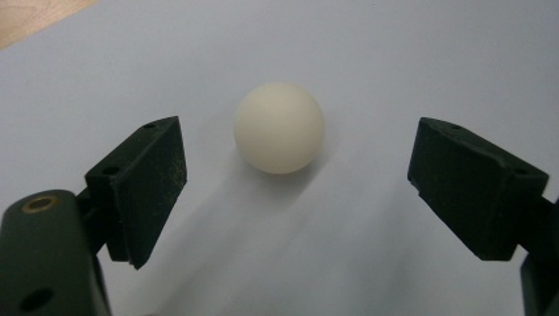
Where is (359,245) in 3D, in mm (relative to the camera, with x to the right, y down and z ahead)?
(35, 39, 126)

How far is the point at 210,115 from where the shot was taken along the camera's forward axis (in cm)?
14.9

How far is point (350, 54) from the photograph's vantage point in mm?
175

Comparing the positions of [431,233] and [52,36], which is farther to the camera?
[52,36]

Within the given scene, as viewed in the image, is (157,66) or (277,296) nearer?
(277,296)

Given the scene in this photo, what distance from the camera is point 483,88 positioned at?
0.171 metres

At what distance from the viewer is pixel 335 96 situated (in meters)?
0.160

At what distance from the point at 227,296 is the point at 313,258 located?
38 mm

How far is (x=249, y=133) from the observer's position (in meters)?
0.113

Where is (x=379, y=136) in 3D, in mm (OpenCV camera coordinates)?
(53, -12, 151)

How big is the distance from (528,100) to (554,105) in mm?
16

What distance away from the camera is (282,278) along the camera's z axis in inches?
4.64

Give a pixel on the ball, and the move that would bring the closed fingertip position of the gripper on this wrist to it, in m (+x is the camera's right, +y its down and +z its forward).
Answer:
(280, 137), offset (-0.004, -0.003, 0.003)

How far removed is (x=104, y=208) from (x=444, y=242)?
13.5cm

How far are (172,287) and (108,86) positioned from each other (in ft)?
0.362

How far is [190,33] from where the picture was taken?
17.3 centimetres

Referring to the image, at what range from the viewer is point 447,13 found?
200 mm

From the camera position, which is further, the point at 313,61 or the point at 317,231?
the point at 313,61
